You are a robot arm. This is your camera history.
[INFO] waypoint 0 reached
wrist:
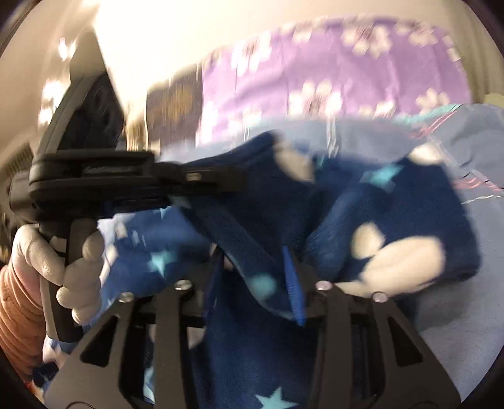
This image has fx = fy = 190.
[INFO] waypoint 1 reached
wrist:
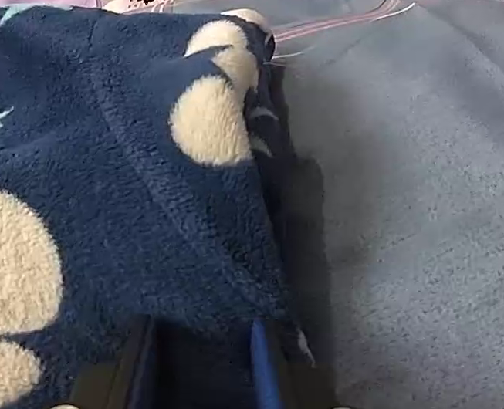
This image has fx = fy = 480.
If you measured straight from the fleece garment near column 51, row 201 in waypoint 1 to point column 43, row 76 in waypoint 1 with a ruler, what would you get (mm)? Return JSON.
{"answer_mm": 79}

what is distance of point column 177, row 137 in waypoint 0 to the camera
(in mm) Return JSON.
{"answer_mm": 1043}

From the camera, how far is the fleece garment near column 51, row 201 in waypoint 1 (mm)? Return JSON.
{"answer_mm": 138}

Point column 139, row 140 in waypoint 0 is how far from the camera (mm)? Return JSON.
{"answer_mm": 1185}

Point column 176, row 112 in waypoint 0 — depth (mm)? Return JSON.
{"answer_mm": 1031}

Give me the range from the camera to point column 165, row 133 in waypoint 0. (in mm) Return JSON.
{"answer_mm": 1084}

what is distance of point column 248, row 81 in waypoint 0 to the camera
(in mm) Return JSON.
{"answer_mm": 816}

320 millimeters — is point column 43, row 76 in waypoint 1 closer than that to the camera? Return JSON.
{"answer": true}

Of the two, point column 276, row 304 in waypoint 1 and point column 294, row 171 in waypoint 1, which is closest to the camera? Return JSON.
{"answer": "point column 276, row 304 in waypoint 1"}

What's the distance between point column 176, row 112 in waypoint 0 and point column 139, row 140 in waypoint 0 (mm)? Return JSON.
{"answer_mm": 404}

